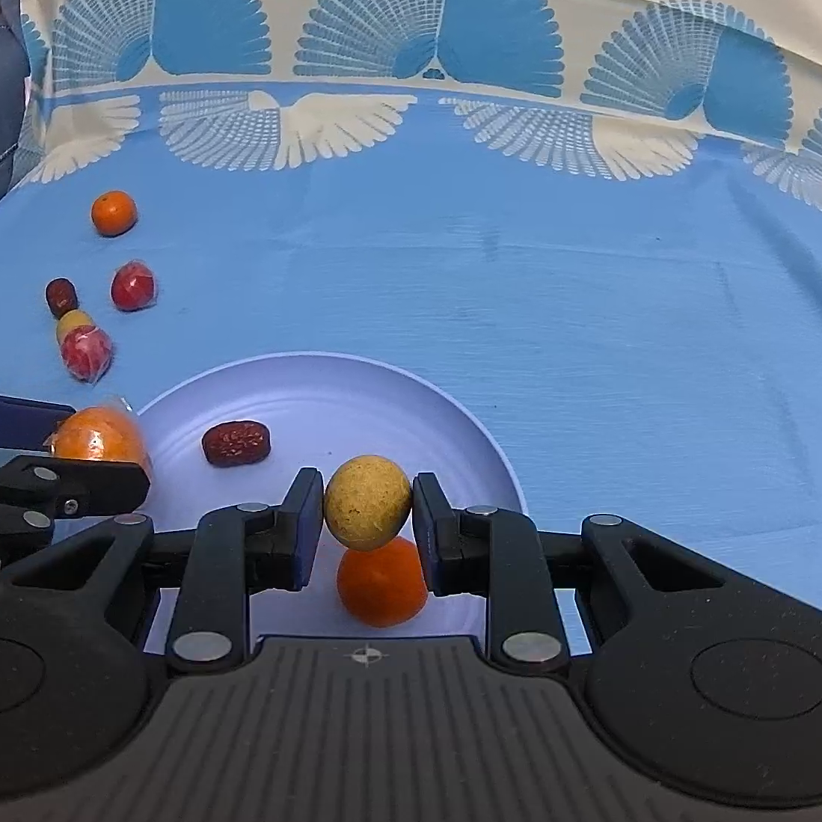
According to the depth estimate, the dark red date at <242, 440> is 25.8 cm from the camera.
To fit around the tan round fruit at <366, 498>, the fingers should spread 2.4 cm.
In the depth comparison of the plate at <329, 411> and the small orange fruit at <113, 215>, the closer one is the plate.
